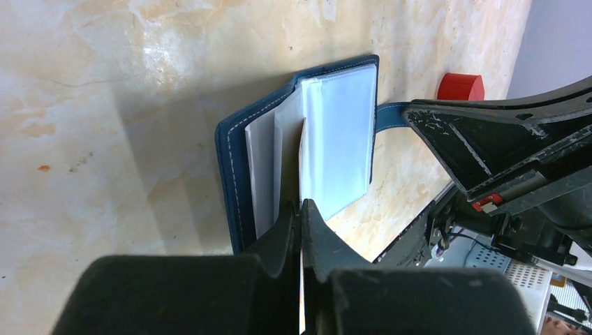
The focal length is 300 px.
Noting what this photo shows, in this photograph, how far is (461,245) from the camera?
691mm

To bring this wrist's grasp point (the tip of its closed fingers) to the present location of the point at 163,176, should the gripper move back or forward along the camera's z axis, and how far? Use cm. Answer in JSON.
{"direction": "back", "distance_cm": 2.4}

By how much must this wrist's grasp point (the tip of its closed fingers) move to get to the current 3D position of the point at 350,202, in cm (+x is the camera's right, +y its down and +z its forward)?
(3.7, 0.6, 7.6)

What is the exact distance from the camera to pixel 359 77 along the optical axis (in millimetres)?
190

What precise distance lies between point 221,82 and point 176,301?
4.57 inches

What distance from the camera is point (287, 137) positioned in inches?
5.86

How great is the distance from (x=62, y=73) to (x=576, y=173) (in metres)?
0.250

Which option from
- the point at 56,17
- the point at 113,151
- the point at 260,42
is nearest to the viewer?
the point at 56,17

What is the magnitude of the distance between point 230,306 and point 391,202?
304 millimetres

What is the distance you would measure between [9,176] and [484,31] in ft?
1.534

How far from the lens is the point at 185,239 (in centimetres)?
14.3

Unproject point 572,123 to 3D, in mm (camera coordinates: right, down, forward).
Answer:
(163, -27, 178)

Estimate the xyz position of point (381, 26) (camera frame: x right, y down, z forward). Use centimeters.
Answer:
(5.6, -9.8, 20.9)

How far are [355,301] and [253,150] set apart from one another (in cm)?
10.1

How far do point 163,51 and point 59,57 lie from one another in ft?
0.105

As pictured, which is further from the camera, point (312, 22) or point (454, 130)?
point (454, 130)

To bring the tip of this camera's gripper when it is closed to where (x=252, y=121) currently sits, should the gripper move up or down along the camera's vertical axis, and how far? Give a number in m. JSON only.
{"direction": "up", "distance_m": 0.039}

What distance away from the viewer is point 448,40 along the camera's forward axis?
30.3cm

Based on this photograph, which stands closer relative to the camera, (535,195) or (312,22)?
(312,22)

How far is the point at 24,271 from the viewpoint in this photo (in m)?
0.100

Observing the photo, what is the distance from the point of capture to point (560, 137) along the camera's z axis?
0.183 meters

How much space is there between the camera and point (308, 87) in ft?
0.532

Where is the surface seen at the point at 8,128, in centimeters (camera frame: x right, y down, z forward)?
(-8.5, -1.1, 8.7)

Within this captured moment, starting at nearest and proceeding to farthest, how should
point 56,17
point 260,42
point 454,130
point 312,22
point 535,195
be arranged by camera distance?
1. point 56,17
2. point 260,42
3. point 312,22
4. point 535,195
5. point 454,130

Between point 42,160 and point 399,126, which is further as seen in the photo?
point 399,126

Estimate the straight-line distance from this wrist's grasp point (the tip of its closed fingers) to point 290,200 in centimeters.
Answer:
0.7

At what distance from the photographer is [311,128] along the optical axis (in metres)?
0.171
